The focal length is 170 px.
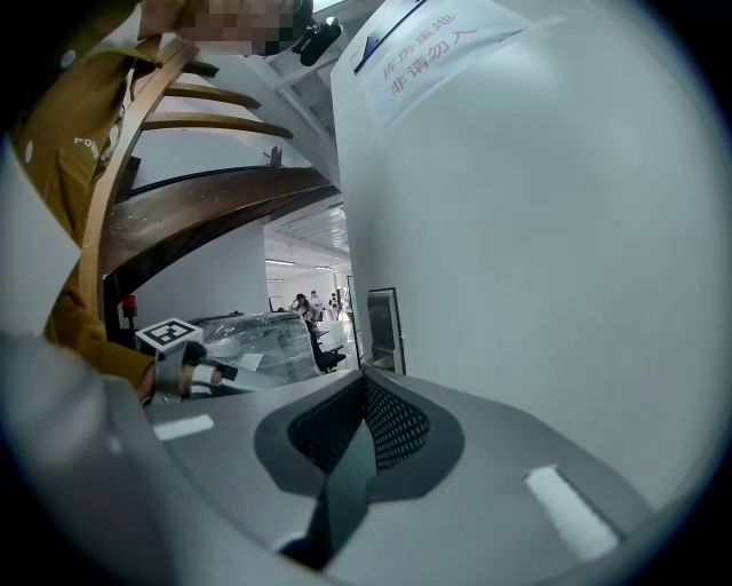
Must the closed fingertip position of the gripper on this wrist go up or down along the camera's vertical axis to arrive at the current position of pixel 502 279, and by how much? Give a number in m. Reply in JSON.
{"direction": "up", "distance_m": 0.064}

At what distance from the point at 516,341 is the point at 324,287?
4.53 m

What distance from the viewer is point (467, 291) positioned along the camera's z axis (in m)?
0.18

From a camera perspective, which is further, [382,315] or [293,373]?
[293,373]

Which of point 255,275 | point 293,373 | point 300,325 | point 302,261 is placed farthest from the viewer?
point 302,261

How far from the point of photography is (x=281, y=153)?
2535 mm

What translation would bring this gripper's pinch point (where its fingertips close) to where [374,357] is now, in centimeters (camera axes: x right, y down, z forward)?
(2.1, 7.9, 21.9)

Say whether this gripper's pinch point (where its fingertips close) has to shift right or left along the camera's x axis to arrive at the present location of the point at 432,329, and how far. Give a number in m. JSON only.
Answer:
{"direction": "right", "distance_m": 0.097}

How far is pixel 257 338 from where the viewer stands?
726 millimetres

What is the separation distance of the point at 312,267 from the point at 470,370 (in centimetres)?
439.0

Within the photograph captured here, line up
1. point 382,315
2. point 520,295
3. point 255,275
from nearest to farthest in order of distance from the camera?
point 520,295, point 382,315, point 255,275

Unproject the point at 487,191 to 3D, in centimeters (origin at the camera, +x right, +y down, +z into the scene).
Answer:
(12.7, -10.4, 14.6)

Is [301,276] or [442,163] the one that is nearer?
[442,163]

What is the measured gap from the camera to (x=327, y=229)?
11.194ft

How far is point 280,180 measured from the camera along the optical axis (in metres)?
0.98

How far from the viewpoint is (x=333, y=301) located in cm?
436.8

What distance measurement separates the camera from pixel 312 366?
1.04 m

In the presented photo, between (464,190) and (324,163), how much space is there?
1644 mm

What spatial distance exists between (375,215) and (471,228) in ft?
0.58

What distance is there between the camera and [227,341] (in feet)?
2.05

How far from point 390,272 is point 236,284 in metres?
2.31

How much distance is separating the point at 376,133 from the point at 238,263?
7.743 ft

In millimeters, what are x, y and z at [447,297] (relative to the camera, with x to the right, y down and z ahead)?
(100, 8, 204)

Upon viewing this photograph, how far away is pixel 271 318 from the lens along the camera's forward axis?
2.729 ft

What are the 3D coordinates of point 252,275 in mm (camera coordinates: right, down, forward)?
(-1579, -207, 2113)

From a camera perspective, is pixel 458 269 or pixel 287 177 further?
pixel 287 177

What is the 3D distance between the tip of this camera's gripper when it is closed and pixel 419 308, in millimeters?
161
